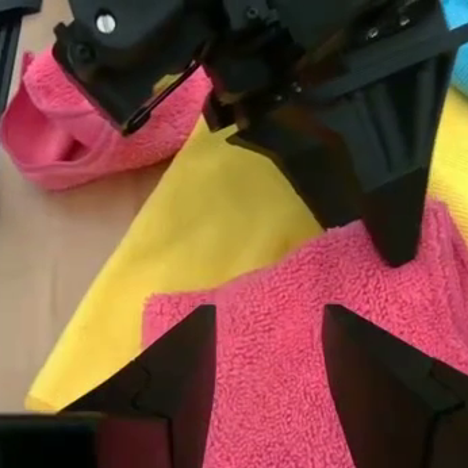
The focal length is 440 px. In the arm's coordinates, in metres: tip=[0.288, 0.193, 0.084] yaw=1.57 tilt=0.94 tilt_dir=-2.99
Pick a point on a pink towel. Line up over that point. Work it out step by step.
Pink towel: at (275, 434)
Where the gripper would land: (299, 397)
Offset right in the image ≈ -0.010 m
Offset up in the image ≈ -0.013 m
Image right, in the arm's axes = (cos(yaw), sin(yaw)) = (cos(1.57), sin(1.57)) = (0.001, 1.000)
Image up, in the arm's axes = (-sin(yaw), cos(yaw)) = (-1.000, 0.001)
Move = offset right × image right + offset up × image up = -0.010 × (0.001, 1.000) + (-0.013) × (-1.000, 0.001) = (0.013, -0.010) m
Target = tip + move = (0.288, 0.193) + (0.013, -0.010) = (0.301, 0.183) m
Distance to move = √(0.013² + (-0.010)²) = 0.016 m
Lined up already (within 0.02 m)? 0.016 < 0.02, so yes
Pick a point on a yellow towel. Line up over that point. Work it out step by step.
Yellow towel: at (225, 218)
Where the gripper would land: (299, 397)
Offset right in the image ≈ -0.035 m
Offset up in the image ≈ 0.103 m
Image right, in the arm's axes = (cos(yaw), sin(yaw)) = (cos(1.57), sin(1.57)) = (0.001, 1.000)
Image up, in the arm's axes = (-sin(yaw), cos(yaw)) = (-1.000, 0.001)
Move = offset right × image right + offset up × image up = -0.035 × (0.001, 1.000) + 0.103 × (-1.000, 0.001) = (-0.103, -0.035) m
Target = tip + move = (0.288, 0.193) + (-0.103, -0.035) = (0.185, 0.158) m
Distance to move = √((-0.103)² + (-0.035)²) = 0.109 m
Lined up already (within 0.02 m)? 0.109 ≥ 0.02, so no
